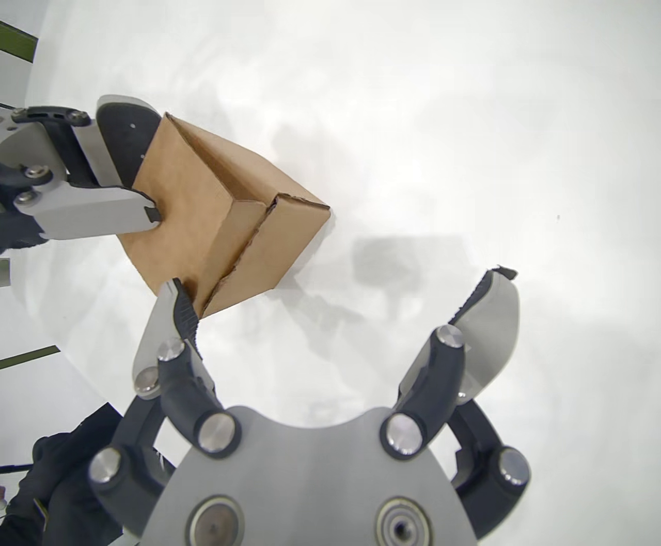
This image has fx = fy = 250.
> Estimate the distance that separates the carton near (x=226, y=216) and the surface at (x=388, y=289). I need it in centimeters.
~11.9 cm.
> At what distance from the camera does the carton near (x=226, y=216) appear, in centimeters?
~10.2 cm.
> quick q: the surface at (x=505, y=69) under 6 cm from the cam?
No.
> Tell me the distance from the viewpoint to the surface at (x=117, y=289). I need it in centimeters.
~28.2 cm.
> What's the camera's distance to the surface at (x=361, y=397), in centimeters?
~19.2 cm.
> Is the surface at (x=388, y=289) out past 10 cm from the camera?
Yes.
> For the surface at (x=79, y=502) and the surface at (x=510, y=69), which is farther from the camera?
The surface at (x=79, y=502).
